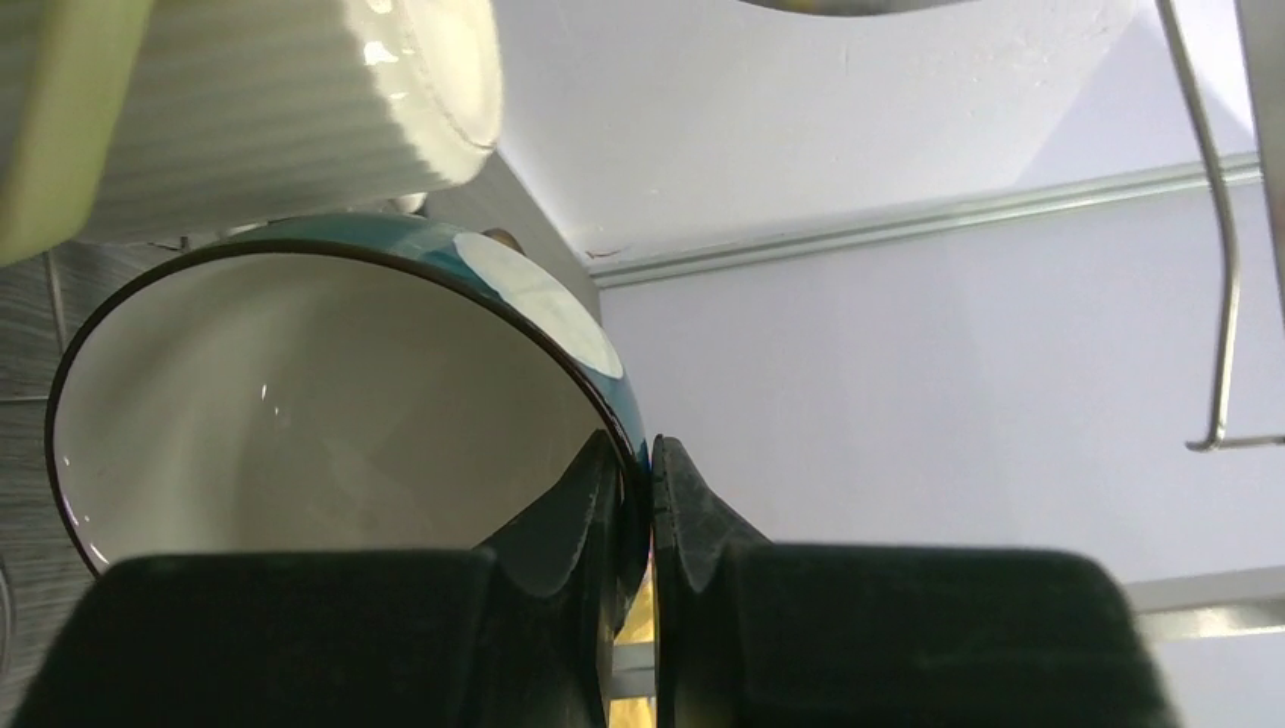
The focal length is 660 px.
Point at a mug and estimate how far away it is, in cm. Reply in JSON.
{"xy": [341, 385], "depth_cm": 16.5}
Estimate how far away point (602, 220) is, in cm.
81.7
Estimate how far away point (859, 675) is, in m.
0.030
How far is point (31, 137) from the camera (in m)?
0.085
